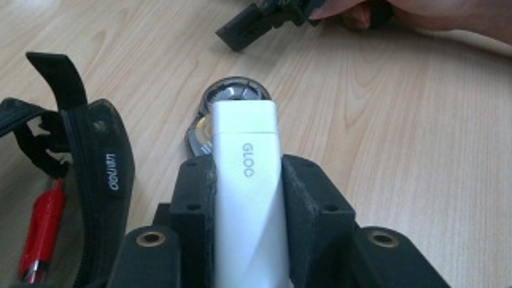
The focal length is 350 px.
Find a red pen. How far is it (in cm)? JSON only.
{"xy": [46, 209], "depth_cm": 20.1}
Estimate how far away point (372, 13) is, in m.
0.285
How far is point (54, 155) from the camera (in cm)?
21.9
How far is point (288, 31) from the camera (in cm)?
30.7
